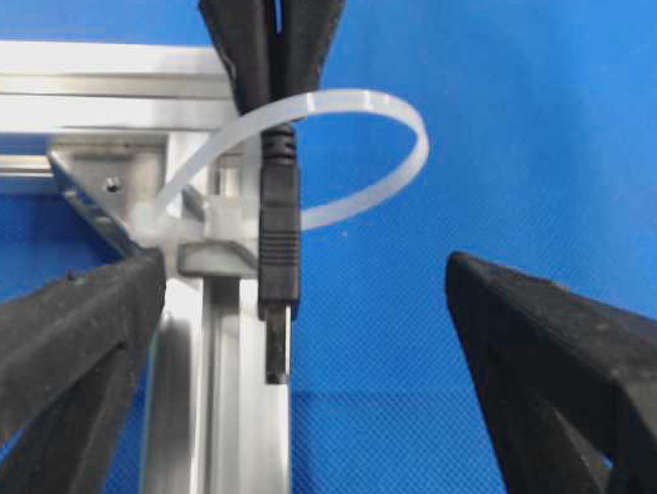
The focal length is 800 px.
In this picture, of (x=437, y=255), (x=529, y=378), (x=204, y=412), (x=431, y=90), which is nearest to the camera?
(x=529, y=378)

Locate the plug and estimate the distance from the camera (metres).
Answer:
[281, 241], 0.142 metres

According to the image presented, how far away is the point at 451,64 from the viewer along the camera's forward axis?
0.255 metres

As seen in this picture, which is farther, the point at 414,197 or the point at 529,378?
the point at 414,197

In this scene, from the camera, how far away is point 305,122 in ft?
0.778

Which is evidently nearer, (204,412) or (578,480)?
(578,480)

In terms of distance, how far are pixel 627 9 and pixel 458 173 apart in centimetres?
9.8

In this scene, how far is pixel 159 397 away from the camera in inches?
6.52

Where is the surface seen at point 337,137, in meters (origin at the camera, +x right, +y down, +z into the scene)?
(0.003, -0.032, 0.236)

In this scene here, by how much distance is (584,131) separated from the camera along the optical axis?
247 millimetres

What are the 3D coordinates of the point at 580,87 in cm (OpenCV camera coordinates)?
(8.0, -5.0, 25.7)

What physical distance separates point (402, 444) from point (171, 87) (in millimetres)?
104

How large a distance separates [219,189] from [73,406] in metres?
0.074

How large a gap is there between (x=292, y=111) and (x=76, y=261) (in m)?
0.092

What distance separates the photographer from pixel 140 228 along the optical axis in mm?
168

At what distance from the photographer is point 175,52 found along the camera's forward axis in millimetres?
204

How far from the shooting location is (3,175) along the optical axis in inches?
7.99

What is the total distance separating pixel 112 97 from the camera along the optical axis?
19.7cm
